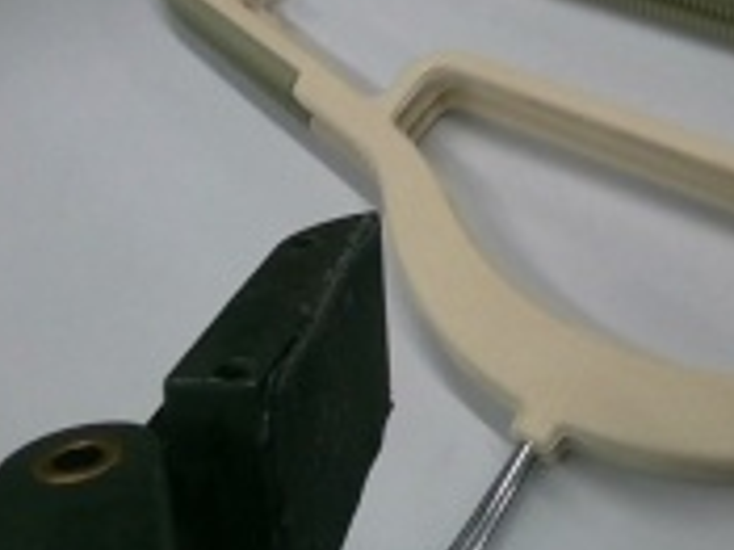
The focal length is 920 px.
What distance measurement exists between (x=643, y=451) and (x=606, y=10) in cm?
12.8

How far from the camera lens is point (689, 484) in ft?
0.543

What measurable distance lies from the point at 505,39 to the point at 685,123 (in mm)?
59

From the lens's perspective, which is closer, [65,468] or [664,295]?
[65,468]

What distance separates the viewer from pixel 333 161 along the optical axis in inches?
9.39

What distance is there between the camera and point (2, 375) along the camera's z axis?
233 millimetres

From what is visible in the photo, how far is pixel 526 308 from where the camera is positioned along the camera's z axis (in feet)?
0.623

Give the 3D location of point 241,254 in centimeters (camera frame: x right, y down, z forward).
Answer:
(-2.9, -0.5, 23.1)

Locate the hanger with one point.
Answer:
[622, 388]

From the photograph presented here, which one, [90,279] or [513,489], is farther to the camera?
[90,279]

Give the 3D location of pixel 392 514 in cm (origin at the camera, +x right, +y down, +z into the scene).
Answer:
(0.6, 4.6, 18.3)

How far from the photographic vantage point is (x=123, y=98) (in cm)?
27.6

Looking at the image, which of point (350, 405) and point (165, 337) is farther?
point (165, 337)

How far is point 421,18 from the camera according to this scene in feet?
0.848

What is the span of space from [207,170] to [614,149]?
106mm

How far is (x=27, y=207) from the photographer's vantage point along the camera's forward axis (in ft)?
0.861

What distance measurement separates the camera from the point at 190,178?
250 mm

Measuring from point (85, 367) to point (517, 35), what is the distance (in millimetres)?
135
